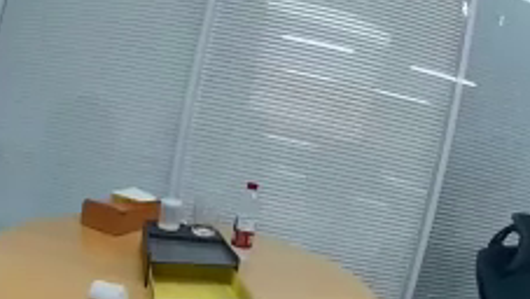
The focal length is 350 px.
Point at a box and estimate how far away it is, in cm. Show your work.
Position in the image: (199, 293)
Edge pixels: (145, 277), (241, 277)
Span in pixels = 241 - 145 = 96 px
True span ≈ 21.5 cm
Depth = focal length · true span / span in pixels = 350 · 21.5 / 96 = 78.4 cm
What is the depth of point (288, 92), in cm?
141.9
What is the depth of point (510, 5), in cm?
139.2
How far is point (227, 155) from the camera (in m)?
1.43
